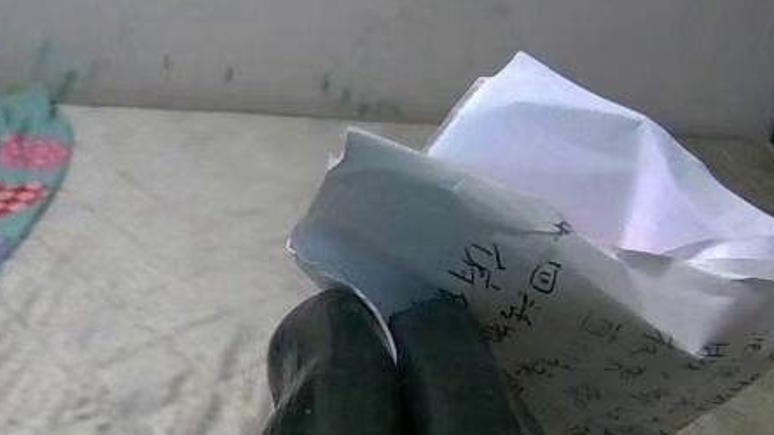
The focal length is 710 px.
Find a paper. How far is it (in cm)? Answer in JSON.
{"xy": [633, 292], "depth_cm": 9.2}
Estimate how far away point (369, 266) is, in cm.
9.8
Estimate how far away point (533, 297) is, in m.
0.095
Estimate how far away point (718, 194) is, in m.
0.104
